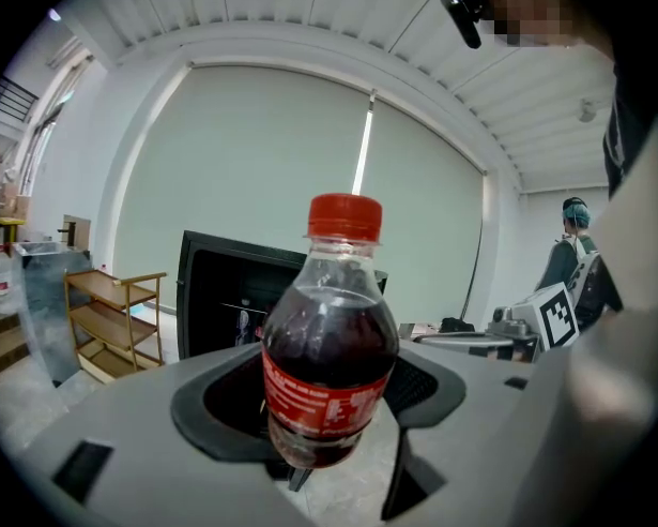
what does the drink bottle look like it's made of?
clear plastic
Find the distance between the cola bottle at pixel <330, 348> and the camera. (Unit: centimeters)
7.4
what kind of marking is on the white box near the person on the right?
it has a black and white square marker pattern, like a fiducial tag.
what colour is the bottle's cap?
red
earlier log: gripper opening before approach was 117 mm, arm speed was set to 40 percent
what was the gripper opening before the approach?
117 mm
